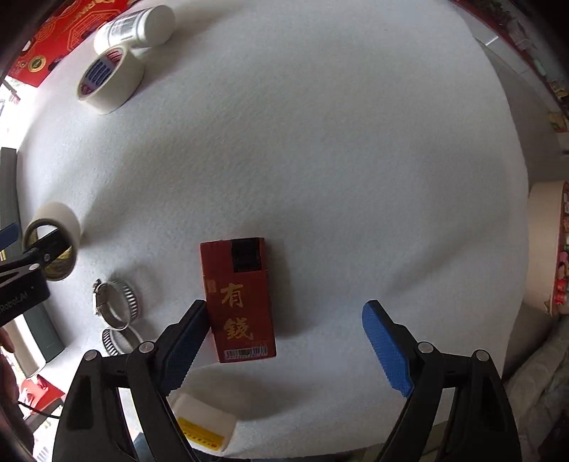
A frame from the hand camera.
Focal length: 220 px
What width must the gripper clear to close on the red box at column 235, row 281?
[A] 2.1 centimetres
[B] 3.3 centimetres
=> [B]
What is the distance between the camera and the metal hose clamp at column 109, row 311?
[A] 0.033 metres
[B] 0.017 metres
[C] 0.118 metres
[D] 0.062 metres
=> [C]
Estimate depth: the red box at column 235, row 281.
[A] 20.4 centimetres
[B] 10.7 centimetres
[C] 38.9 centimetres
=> [B]
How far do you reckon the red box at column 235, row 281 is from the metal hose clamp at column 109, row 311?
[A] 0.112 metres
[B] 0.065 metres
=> [A]
